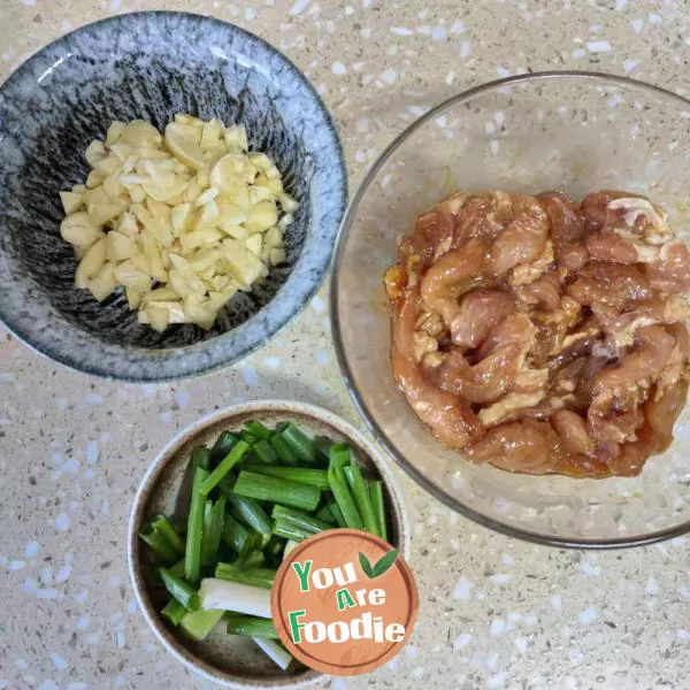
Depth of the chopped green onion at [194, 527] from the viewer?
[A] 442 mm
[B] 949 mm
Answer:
[A]
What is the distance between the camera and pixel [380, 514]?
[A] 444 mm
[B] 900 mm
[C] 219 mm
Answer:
[A]
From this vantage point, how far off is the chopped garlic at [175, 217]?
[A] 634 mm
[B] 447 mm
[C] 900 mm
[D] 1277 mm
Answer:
[B]
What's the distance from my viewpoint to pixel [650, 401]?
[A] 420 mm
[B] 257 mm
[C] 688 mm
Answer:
[A]
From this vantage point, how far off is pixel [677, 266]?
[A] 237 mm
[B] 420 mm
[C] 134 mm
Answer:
[B]
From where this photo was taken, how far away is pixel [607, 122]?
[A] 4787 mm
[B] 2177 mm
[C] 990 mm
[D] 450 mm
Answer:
[D]
